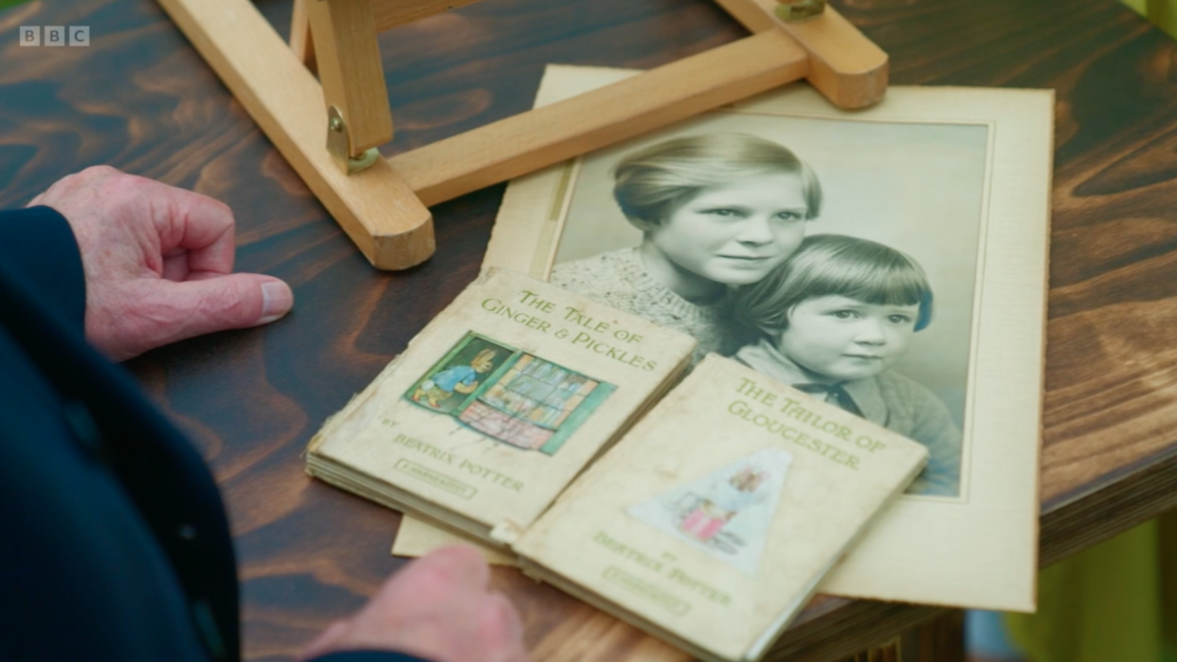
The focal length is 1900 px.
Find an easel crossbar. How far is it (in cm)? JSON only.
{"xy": [601, 116], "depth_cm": 101.8}
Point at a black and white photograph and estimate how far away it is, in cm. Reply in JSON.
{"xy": [801, 256], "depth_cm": 94.1}
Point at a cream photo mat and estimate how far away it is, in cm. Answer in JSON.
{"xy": [967, 297], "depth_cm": 91.7}
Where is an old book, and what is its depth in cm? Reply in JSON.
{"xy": [497, 404], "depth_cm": 86.9}
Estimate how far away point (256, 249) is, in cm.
98.3
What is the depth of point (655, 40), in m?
1.111
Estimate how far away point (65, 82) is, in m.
1.104
